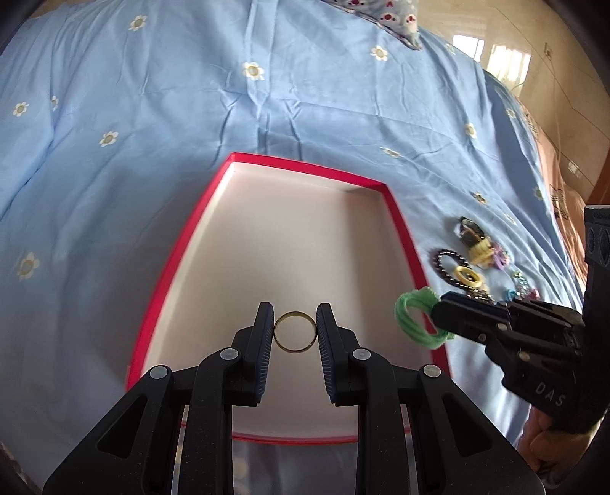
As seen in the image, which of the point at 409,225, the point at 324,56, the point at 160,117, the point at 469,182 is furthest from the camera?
the point at 469,182

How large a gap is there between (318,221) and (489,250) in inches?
9.39

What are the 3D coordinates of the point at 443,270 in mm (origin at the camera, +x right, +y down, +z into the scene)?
(174, 23, 233)

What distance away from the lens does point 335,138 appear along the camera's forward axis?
409 mm

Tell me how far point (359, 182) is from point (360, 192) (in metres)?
0.014

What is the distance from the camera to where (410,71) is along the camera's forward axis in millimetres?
418

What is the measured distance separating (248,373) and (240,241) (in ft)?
0.502

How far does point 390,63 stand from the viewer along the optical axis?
410 millimetres

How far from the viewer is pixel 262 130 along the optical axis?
0.403m

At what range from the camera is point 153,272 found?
173 mm

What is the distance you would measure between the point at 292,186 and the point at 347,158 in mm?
125

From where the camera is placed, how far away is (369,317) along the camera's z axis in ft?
0.596

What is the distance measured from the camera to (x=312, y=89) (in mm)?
415

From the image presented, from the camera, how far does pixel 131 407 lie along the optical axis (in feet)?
0.157

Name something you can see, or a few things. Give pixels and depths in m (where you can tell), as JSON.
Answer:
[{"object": "empty red box", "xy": [402, 236], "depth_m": 0.237}, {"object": "thin gold ring", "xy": [294, 333]}, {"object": "bed", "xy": [153, 133], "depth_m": 0.354}]

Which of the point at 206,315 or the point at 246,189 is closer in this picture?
the point at 206,315

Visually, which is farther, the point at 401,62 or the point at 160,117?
the point at 401,62

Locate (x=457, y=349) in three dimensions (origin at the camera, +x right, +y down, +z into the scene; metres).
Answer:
(0.149, 0.090, 0.162)
